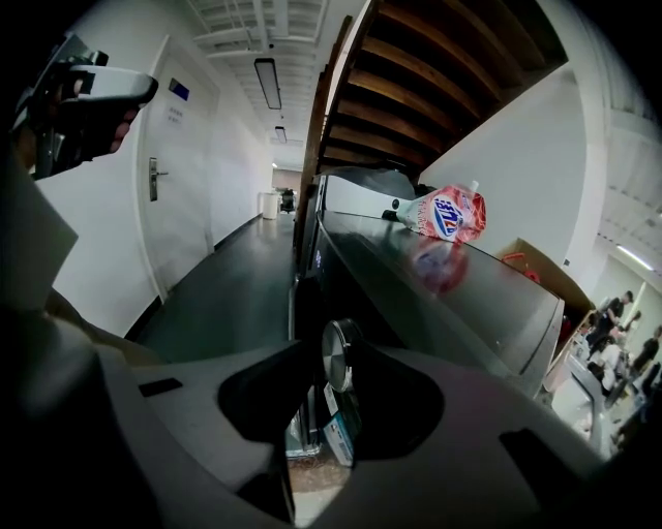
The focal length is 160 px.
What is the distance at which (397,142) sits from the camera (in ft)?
4.404

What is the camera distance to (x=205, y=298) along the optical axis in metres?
1.128

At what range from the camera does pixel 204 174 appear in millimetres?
1383

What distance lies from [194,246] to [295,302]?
189.2cm

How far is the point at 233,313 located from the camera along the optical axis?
3.514ft

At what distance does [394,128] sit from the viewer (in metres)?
1.100

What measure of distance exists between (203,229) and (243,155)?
1.843 metres

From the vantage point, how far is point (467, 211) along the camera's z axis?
355 millimetres

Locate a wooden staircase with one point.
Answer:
(435, 62)

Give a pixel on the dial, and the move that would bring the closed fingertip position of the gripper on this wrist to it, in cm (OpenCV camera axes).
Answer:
[336, 355], offset (1.1, 2.2, 1.2)

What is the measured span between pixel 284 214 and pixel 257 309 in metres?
4.915

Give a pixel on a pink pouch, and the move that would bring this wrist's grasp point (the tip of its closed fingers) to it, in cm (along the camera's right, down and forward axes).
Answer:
(444, 217), offset (33.3, -19.2, 28.0)

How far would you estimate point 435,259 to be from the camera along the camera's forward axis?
0.705ft

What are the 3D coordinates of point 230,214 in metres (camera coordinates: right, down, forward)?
(-1.739, -0.875, 2.334)

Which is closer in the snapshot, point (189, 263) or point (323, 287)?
point (323, 287)

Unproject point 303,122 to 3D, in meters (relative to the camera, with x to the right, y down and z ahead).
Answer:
(-0.628, -3.199, 2.741)

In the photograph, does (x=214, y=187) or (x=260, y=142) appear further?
(x=260, y=142)

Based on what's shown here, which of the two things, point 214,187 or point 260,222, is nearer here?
point 214,187

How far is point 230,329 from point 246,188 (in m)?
3.137

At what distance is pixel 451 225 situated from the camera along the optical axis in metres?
0.385
